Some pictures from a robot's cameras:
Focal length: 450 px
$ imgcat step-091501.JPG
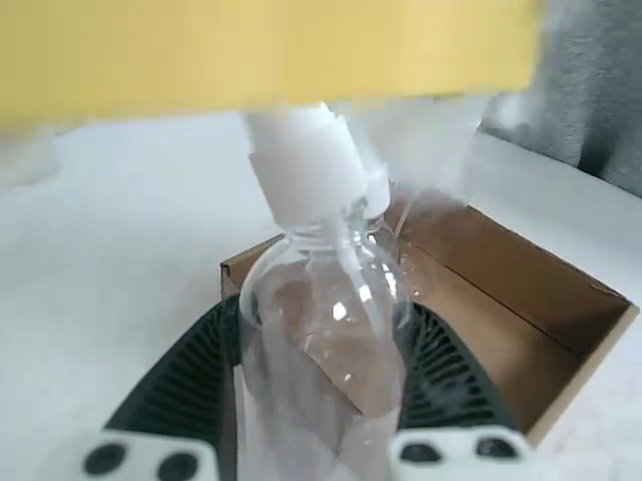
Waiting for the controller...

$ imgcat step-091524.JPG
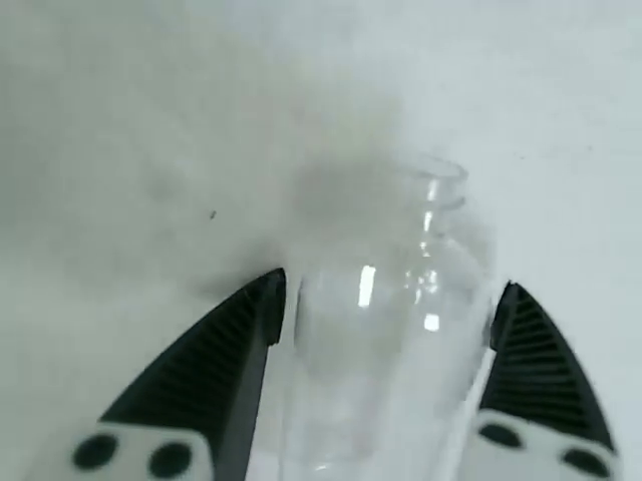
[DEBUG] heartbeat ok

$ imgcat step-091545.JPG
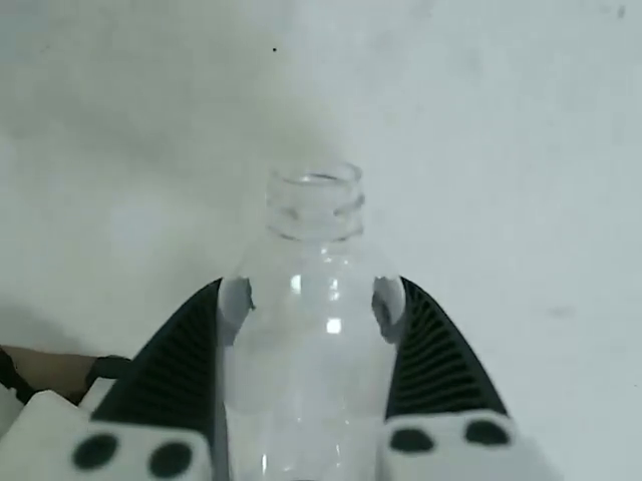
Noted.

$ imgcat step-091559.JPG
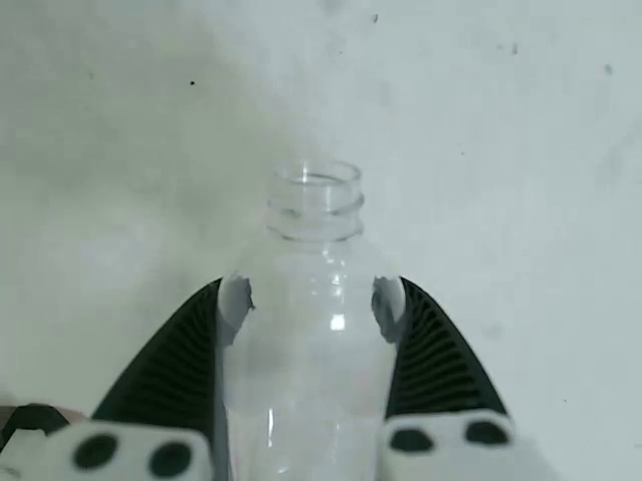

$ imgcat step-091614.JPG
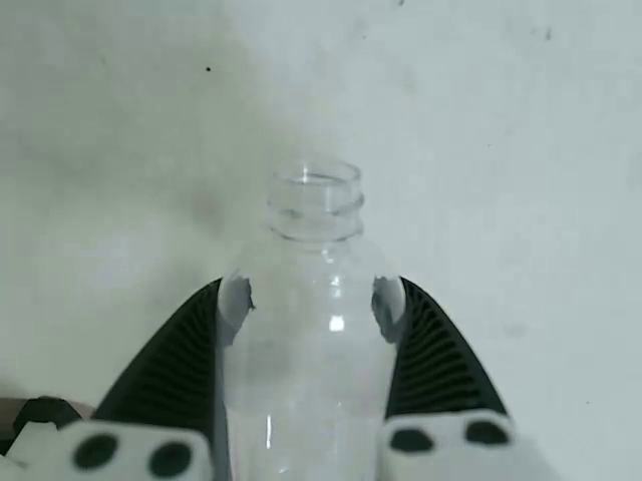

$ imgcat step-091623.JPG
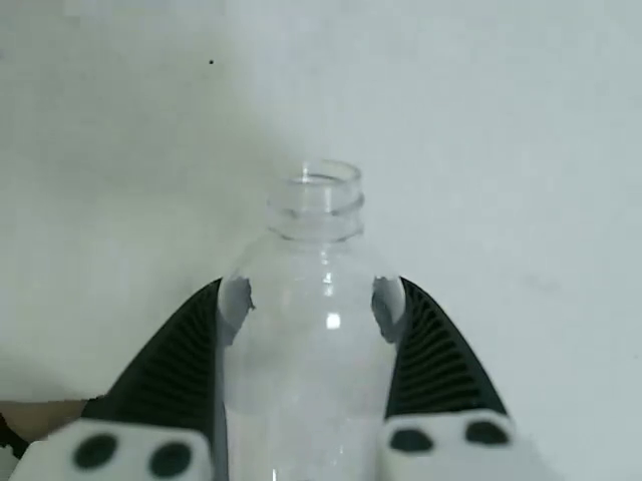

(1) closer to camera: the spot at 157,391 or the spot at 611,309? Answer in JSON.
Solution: {"answer": "spot at 157,391"}
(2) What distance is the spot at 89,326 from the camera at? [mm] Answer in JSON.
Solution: {"answer_mm": 170}
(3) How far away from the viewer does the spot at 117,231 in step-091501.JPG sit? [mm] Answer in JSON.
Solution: {"answer_mm": 309}
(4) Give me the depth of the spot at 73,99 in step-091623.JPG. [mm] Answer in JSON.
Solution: {"answer_mm": 139}
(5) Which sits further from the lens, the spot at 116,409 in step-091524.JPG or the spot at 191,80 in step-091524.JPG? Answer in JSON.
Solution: {"answer": "spot at 191,80 in step-091524.JPG"}
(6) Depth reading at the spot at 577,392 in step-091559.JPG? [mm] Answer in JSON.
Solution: {"answer_mm": 204}
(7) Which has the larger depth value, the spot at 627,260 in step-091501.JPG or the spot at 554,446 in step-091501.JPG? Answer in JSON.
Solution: {"answer": "spot at 627,260 in step-091501.JPG"}
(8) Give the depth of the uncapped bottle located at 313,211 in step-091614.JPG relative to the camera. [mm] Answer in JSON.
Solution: {"answer_mm": 145}
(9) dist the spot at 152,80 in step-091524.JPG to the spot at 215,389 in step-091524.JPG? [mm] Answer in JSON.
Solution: {"answer_mm": 78}
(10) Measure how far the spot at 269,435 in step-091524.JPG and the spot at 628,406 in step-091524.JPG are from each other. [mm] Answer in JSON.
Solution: {"answer_mm": 140}
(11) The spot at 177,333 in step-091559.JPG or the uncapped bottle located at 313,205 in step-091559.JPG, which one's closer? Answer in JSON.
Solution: {"answer": "spot at 177,333 in step-091559.JPG"}
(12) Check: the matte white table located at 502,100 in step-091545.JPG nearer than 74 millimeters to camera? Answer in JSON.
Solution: {"answer": false}
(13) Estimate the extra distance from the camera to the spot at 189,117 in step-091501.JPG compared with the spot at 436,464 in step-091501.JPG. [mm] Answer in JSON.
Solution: {"answer_mm": 367}
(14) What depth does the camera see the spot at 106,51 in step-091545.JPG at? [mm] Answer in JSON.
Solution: {"answer_mm": 134}
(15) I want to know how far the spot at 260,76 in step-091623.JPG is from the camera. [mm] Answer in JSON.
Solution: {"answer_mm": 139}
